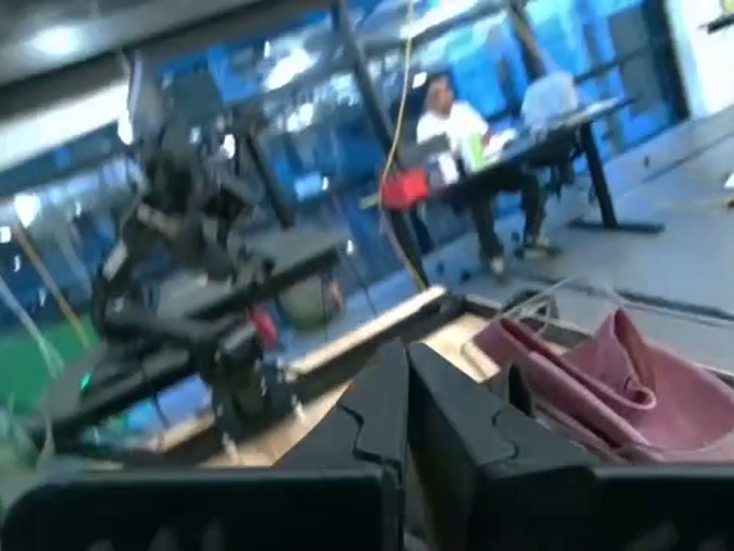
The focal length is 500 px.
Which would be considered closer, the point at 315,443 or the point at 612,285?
the point at 315,443

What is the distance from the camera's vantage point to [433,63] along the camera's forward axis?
12.435 feet

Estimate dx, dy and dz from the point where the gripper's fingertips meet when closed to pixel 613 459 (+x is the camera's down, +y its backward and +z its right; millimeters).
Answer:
(101, -212, 151)

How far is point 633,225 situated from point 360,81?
216.7 centimetres

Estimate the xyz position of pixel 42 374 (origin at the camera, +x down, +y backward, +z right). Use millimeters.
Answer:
(597, -2945, -1969)

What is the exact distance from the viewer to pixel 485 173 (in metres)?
2.701

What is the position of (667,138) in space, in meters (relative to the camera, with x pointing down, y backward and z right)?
(-1.197, -4.318, 2.624)

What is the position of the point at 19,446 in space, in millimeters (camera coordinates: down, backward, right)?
(184, -523, -375)

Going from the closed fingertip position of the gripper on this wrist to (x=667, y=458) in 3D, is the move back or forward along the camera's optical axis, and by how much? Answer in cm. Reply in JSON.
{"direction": "forward", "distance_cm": 17.7}

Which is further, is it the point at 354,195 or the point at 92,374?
the point at 354,195

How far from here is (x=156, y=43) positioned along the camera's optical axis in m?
3.201

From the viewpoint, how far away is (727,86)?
4160 mm

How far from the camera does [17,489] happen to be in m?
0.513

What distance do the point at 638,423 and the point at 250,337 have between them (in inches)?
20.37

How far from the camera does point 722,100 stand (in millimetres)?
4236

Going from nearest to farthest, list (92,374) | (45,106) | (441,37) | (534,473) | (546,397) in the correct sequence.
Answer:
(534,473) < (546,397) < (92,374) < (45,106) < (441,37)

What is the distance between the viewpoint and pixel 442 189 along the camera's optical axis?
2.604 m

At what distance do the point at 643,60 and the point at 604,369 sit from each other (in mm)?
4775

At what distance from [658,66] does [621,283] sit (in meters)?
2.740

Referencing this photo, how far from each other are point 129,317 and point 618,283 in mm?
2550

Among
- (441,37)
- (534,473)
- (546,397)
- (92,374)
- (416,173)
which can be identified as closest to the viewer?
(534,473)

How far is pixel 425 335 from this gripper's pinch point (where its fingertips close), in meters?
0.700

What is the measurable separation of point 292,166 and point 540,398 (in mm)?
3413

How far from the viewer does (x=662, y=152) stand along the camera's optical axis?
4.281 m

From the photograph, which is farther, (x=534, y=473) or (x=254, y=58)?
(x=254, y=58)

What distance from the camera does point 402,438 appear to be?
66 mm

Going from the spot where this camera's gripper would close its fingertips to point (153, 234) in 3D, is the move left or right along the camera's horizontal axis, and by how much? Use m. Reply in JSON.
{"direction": "left", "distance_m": 0.243}
